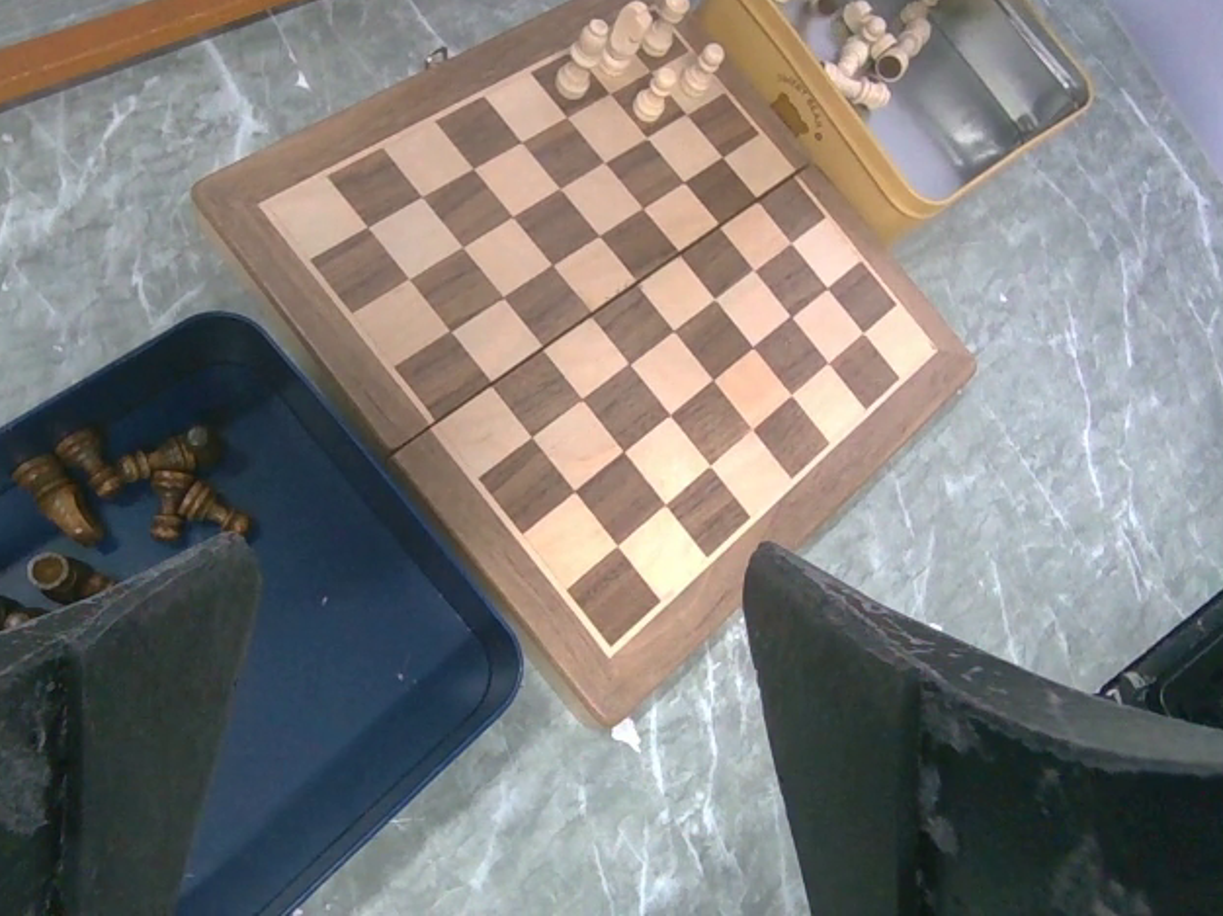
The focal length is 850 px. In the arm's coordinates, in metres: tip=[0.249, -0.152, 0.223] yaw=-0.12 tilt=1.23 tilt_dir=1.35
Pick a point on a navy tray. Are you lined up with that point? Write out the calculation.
Navy tray: at (352, 584)
Going straight down, the gripper lands at: (365, 656)
Error right in the picture ~ -0.007 m
Error up in the picture ~ 0.028 m
Picture right, in the arm's axes = (cos(yaw), sin(yaw)) = (cos(-0.12), sin(-0.12)) = (0.993, -0.120)
Picture up, in the arm's axes = (-sin(yaw), cos(yaw)) = (0.120, 0.993)
Move = error right * picture right + error up * picture up = -0.007 * (0.993, -0.120) + 0.028 * (0.120, 0.993) = (-0.004, 0.029) m
Goal = tip + move = (0.249, -0.152) + (-0.004, 0.029) = (0.245, -0.123) m
Length of the move = sqrt((-0.004)**2 + 0.029**2) = 0.029 m
Lined up (within 0.02 m)? 0.029 >= 0.02, so no
